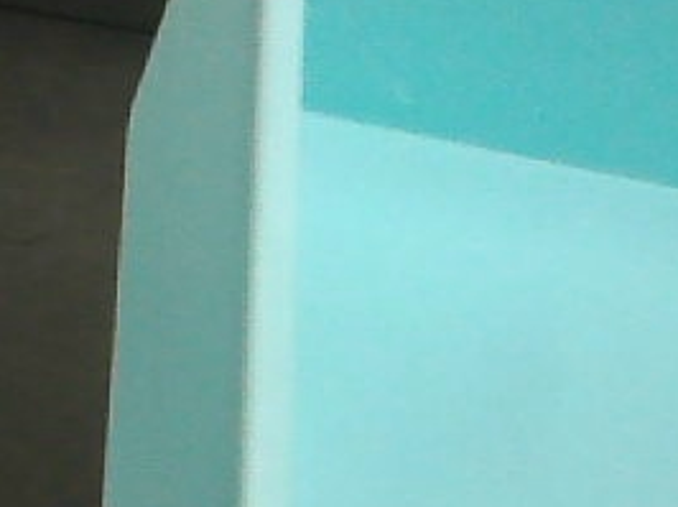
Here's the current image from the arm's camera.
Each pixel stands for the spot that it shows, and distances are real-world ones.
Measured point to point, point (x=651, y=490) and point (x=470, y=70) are 3.3 inches apart.
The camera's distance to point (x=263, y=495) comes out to 4.2 inches.
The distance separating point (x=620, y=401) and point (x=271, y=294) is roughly 5.8 inches.
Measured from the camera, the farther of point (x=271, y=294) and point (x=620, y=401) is point (x=620, y=401).
